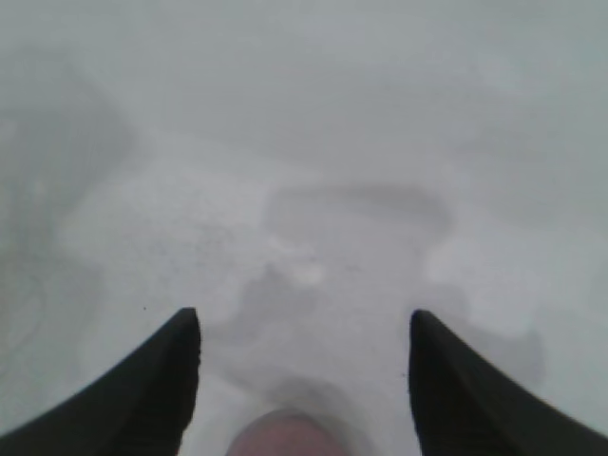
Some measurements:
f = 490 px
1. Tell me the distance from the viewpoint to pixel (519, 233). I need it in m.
0.213
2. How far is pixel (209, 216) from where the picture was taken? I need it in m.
0.232
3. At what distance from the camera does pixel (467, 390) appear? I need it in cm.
8.6
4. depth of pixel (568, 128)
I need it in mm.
215
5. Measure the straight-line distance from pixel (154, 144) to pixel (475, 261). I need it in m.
0.160
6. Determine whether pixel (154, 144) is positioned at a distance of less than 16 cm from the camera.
no
